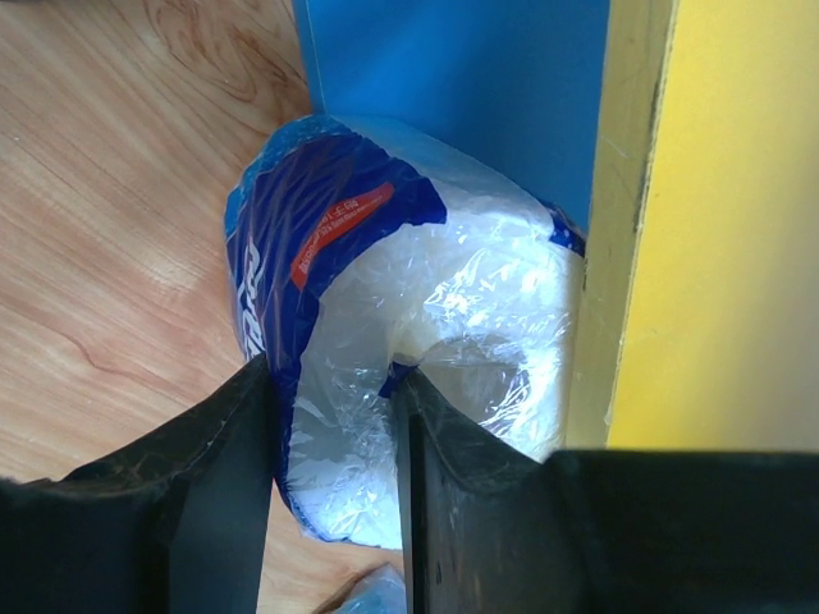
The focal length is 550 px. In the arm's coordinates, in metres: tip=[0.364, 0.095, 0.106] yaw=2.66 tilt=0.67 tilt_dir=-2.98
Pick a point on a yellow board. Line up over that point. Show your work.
Yellow board: at (768, 294)
Going straight down, the gripper lands at: (335, 370)
Offset right in the picture ~ 0.105 m
Offset up in the picture ~ 0.017 m
Picture right, in the arm's axes = (cos(yaw), sin(yaw)) = (cos(2.66), sin(2.66)) = (-0.886, 0.463)
Picture up, in the arm's axes = (-sin(yaw), cos(yaw)) = (-0.463, -0.886)
Move = offset right * picture right + offset up * picture up = 0.105 * (-0.886, 0.463) + 0.017 * (-0.463, -0.886) = (-0.101, 0.034) m
Goal = tip + move = (0.364, 0.095) + (-0.101, 0.034) = (0.263, 0.129) m
Length of the move = sqrt((-0.101)**2 + 0.034**2) = 0.107 m
Lined up to begin with (within 0.02 m)? 0.107 >= 0.02, so no
